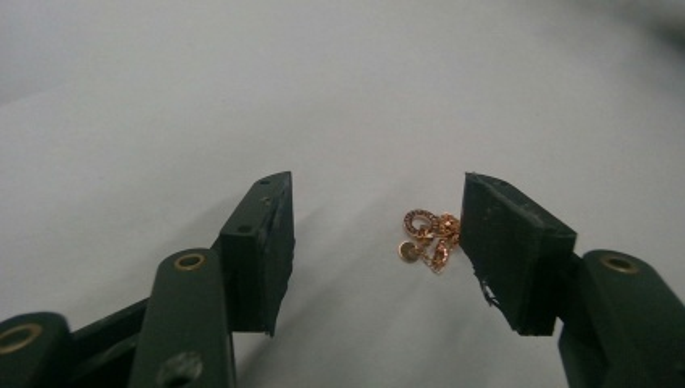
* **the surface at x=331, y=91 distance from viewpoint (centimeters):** 15.4
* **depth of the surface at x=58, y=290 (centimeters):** 9.4
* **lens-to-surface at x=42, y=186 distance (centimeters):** 10.9
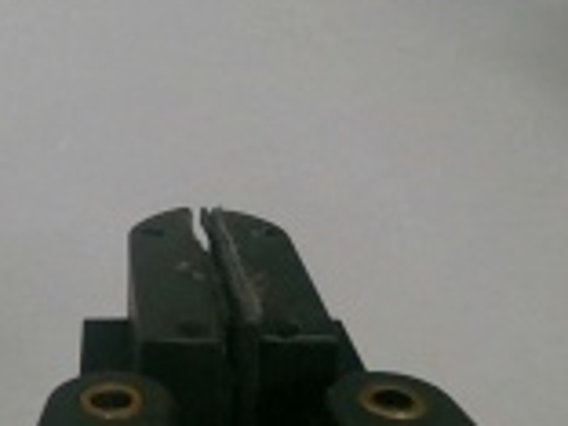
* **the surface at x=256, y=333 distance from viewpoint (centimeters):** 8.2
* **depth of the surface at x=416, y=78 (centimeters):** 30.7
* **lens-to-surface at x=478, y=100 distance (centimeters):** 31.4
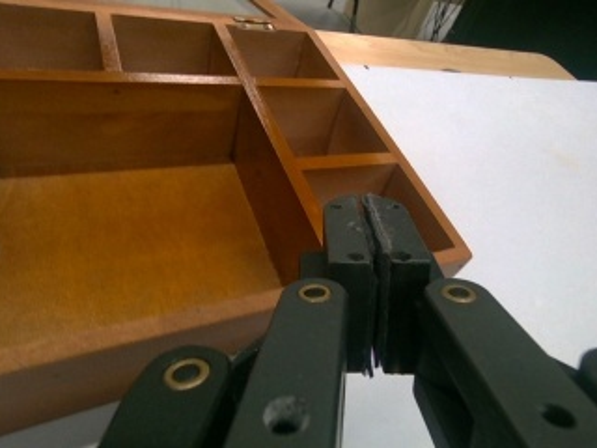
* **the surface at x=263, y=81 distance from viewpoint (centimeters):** 21.8
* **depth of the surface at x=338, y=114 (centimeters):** 24.7
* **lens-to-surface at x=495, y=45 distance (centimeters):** 130.2
